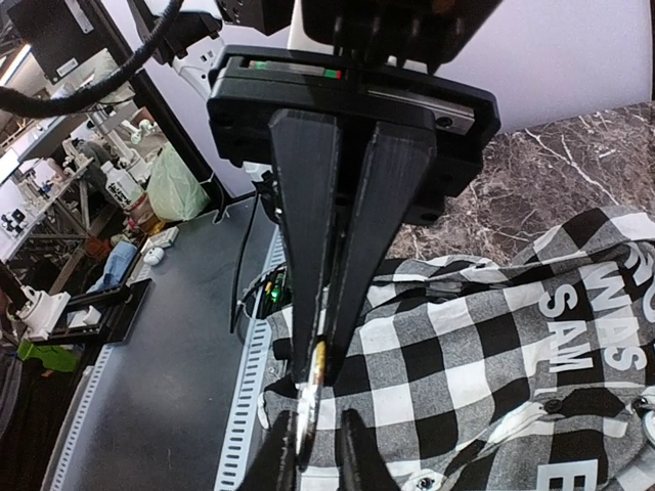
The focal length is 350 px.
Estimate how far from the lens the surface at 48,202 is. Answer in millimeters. Estimated at 2504 mm.
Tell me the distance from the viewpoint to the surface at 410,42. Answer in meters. I'd estimate 0.061 m.
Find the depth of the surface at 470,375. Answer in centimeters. Around 28.5 cm.
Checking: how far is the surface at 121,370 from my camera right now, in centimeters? Maybe 52.5 cm.
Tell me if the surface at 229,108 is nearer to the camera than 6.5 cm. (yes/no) No.
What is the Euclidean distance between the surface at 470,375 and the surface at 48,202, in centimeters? The distance is about 342.9 cm.
